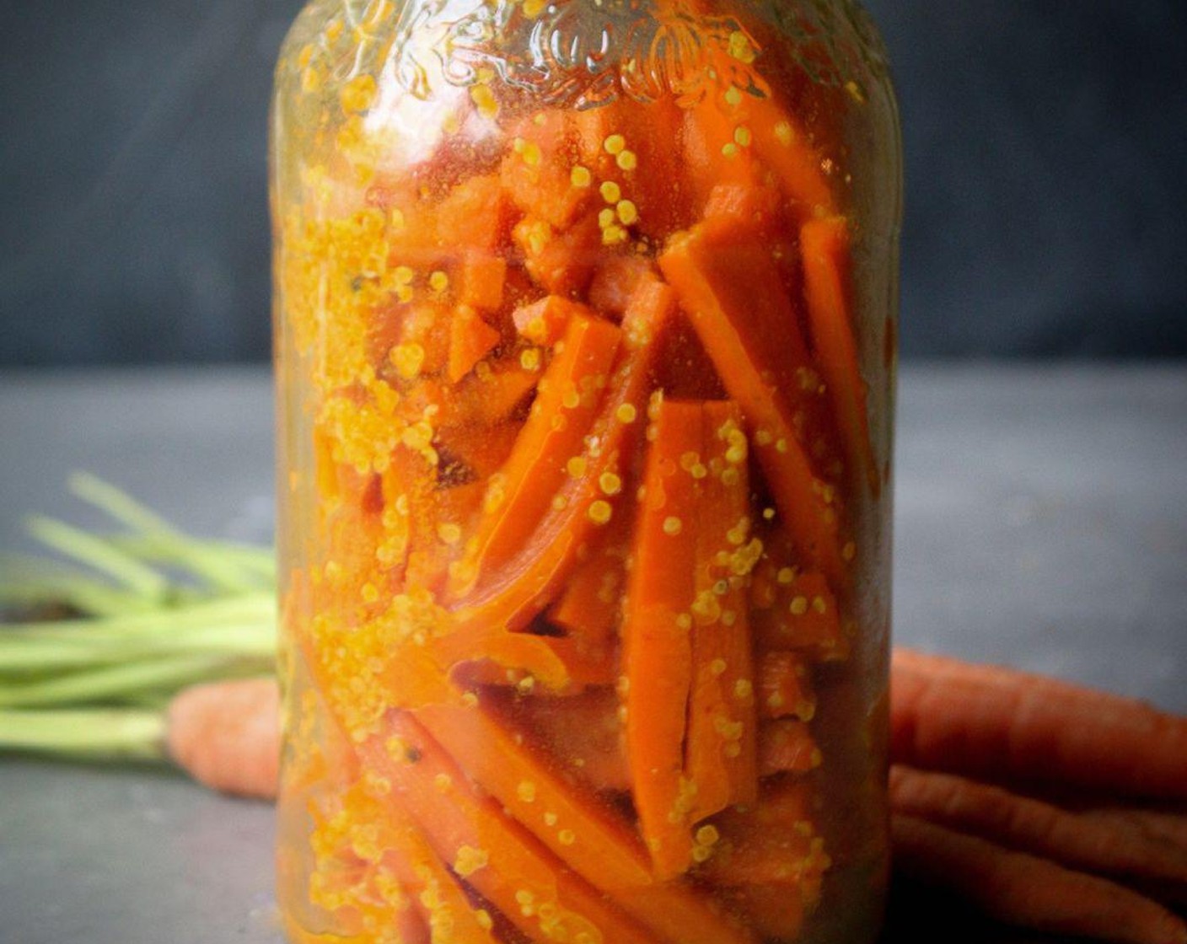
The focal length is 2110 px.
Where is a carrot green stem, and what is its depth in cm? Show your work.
Pixel: (99, 557)
Opposite edges: (29, 520), (168, 592)
Size in pixels = √((168 - 29)² + (592 - 520)²) = 157 px
Actual size ≈ 3.4 cm
Depth = focal length · actual size / size in pixels = 2110 · 3.4 / 157 = 45.7 cm
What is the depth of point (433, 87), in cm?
27.7
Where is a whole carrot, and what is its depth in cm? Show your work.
Pixel: (228, 735)
Opposite edges: (186, 689), (276, 795)
Size in pixels = √((276 - 186)² + (795 - 689)²) = 139 px
Actual size ≈ 2.4 cm
Depth = focal length · actual size / size in pixels = 2110 · 2.4 / 139 = 36.4 cm
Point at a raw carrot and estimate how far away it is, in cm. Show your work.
Pixel: (661, 640)
Opposite edges: (657, 871), (668, 401)
Size in pixels = √((668 - 657)² + (871 - 401)²) = 470 px
Actual size ≈ 6.0 cm
Depth = focal length · actual size / size in pixels = 2110 · 6.0 / 470 = 26.9 cm
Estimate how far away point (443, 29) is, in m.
0.279
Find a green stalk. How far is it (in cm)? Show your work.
Pixel: (163, 537)
Opposite edges: (70, 480), (250, 589)
Size in pixels = √((250 - 70)² + (589 - 480)²) = 210 px
Actual size ≈ 4.6 cm
Depth = focal length · actual size / size in pixels = 2110 · 4.6 / 210 = 46.2 cm
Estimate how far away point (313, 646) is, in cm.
28.8
